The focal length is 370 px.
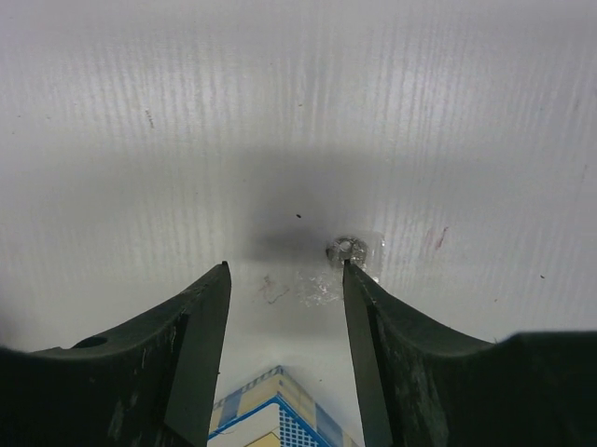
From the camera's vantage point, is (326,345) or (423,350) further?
(326,345)

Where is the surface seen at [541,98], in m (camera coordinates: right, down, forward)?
(0.098, -0.052, 0.148)

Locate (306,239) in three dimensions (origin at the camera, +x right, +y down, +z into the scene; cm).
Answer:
(0.3, 0.7, 17.1)

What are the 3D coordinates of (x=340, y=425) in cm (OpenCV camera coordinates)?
(2.3, 11.5, 20.9)

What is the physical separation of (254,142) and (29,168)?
0.10 meters

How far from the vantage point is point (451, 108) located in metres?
0.15

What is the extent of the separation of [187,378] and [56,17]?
0.15 metres

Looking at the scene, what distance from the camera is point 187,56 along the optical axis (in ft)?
0.48

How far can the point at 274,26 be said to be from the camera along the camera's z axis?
142mm

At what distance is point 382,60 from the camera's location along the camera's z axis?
5.70 inches

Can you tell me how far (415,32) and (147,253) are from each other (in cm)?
15.2

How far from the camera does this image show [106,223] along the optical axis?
0.561 feet

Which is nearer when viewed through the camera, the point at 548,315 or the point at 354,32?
the point at 354,32

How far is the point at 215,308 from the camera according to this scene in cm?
12.4

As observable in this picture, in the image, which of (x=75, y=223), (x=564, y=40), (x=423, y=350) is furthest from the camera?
(x=75, y=223)

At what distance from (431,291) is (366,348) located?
0.294 ft

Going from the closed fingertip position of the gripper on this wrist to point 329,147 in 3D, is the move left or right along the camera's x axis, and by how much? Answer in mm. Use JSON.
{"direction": "right", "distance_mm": 18}

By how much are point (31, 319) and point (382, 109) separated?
0.20 m

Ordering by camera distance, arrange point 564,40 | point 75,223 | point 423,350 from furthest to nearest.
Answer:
point 75,223, point 564,40, point 423,350

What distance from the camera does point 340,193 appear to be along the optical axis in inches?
6.42

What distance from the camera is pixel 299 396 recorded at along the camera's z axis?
19.2 cm

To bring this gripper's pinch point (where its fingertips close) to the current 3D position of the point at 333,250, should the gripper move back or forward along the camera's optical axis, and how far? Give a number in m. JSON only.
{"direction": "forward", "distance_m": 0.023}

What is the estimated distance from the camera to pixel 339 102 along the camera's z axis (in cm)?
15.0

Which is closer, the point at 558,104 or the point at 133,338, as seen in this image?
the point at 133,338

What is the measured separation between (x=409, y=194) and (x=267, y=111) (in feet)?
0.23

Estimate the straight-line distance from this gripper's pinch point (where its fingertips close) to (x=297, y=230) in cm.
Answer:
2.7

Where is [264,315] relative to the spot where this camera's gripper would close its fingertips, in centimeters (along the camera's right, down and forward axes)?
(-1.2, 2.6, 3.6)
